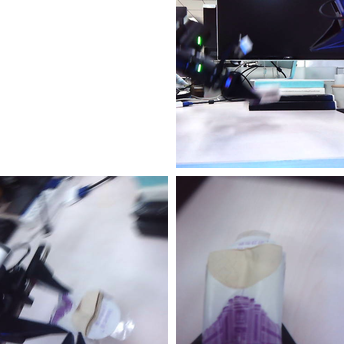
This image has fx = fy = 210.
Looking down the gripper's axis, how far ahead of the tips is the cream tissue at (87, 313)? In cm, please.
9.0 cm

